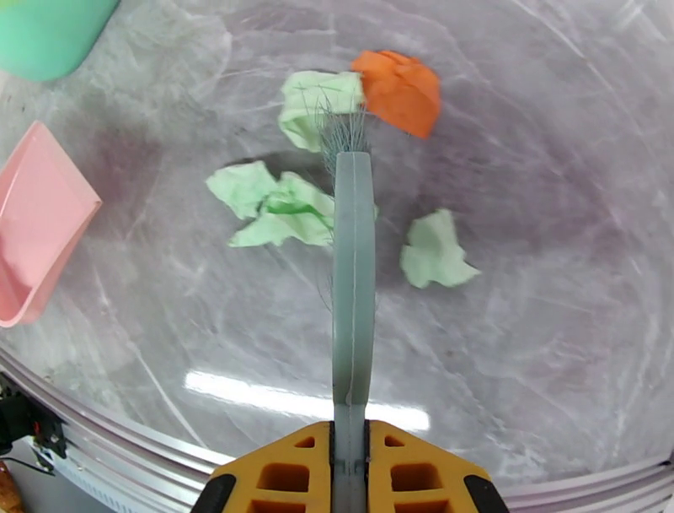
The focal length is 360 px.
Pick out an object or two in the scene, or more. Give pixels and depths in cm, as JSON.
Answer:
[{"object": "paper scraps", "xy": [274, 202], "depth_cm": 25.4}, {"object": "orange scrap", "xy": [398, 91], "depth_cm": 23.7}, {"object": "green brush", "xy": [352, 278], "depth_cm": 7.8}]

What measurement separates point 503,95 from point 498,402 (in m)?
0.240

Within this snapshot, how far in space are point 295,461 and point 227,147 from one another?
0.251 metres

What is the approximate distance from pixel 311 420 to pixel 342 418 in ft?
0.656

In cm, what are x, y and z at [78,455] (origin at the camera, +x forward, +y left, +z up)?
(29.0, 34.5, -25.3)

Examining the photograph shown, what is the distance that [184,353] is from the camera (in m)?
0.269

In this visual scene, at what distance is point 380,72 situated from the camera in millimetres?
236

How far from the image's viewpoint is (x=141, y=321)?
274 mm

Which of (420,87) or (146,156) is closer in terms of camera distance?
(420,87)

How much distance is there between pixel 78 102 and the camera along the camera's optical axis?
289 mm

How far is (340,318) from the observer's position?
3.03 inches

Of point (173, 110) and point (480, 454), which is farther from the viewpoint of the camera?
point (173, 110)

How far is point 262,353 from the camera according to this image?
0.261m

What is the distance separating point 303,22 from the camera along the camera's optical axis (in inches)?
10.16

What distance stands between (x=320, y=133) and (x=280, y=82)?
66 mm

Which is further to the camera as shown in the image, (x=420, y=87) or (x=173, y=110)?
(x=173, y=110)

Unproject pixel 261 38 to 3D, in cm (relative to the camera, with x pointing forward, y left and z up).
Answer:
(26.2, 7.5, 19.3)

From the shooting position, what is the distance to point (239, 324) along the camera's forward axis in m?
0.263
